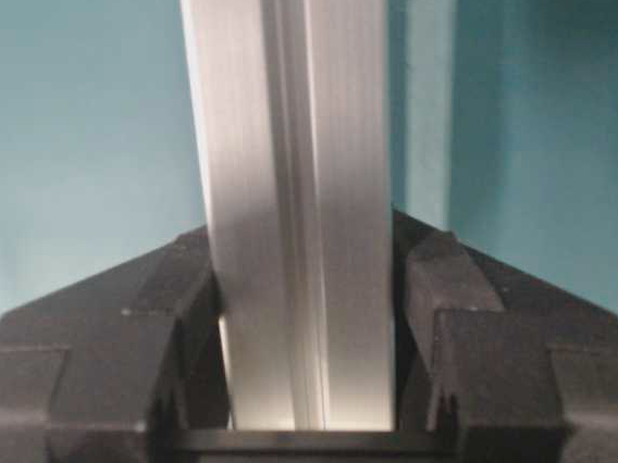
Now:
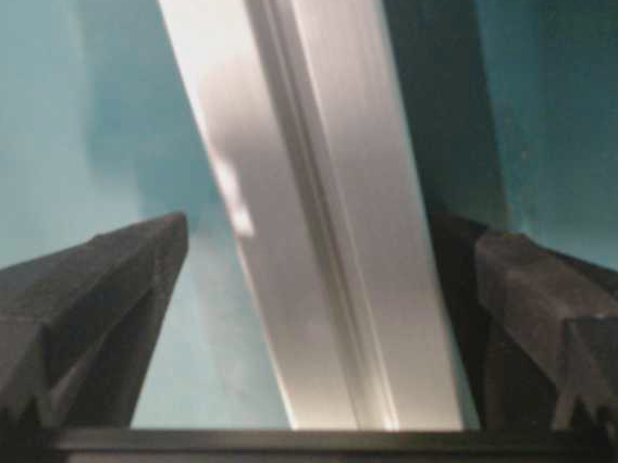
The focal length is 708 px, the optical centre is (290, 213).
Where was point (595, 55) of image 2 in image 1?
out of view
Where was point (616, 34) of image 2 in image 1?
out of view
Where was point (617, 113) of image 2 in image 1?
out of view
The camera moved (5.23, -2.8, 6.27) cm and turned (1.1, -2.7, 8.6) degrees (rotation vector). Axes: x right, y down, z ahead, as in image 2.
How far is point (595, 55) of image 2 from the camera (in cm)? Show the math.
Match in image 1: out of view, so can't triangulate
Depth ≈ 14.5 cm
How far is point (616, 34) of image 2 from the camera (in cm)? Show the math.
Match in image 1: out of view, so can't triangulate
Depth ≈ 14.3 cm
